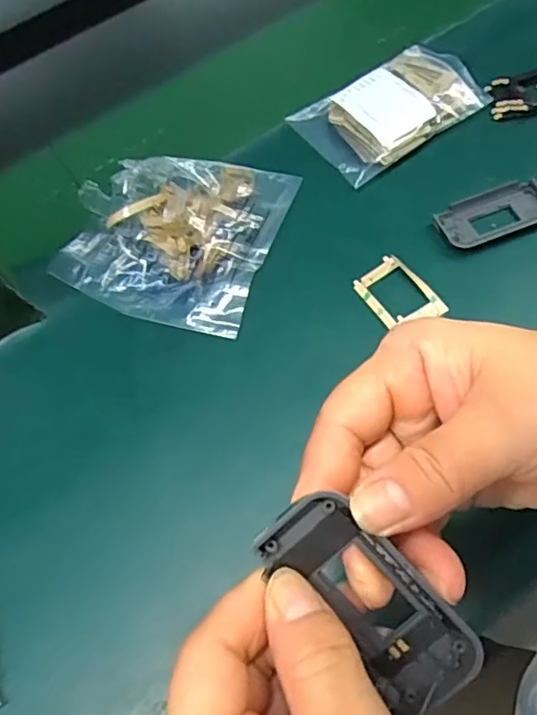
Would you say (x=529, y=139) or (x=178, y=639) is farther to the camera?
(x=529, y=139)

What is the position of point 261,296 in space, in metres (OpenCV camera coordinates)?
(-0.004, -0.040, 0.371)

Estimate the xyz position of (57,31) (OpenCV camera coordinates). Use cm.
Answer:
(-25.0, -38.8, 66.7)

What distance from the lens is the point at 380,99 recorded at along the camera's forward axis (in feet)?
1.40

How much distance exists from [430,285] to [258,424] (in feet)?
0.48

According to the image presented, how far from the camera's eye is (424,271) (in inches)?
14.62

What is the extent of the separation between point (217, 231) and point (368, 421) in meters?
0.24

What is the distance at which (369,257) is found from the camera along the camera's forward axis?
38.0cm

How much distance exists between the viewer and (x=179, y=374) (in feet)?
1.14

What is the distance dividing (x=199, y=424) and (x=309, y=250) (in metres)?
0.14

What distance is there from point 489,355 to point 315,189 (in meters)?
0.27

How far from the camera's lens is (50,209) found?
0.47 metres

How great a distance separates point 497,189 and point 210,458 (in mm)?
268

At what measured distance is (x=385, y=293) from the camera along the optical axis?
1.204 feet

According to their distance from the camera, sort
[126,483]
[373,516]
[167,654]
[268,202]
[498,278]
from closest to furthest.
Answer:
[373,516] → [167,654] → [126,483] → [498,278] → [268,202]

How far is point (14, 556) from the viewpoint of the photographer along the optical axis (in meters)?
0.32

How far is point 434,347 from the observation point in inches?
7.47

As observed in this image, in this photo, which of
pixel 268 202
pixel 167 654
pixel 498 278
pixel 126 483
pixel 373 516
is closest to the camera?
pixel 373 516

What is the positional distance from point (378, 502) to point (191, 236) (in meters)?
0.27

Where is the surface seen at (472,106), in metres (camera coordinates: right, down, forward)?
(0.154, -0.190, 0.425)

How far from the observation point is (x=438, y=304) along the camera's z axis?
358mm

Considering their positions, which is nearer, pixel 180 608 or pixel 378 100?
pixel 180 608

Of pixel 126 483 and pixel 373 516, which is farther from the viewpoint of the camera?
pixel 126 483
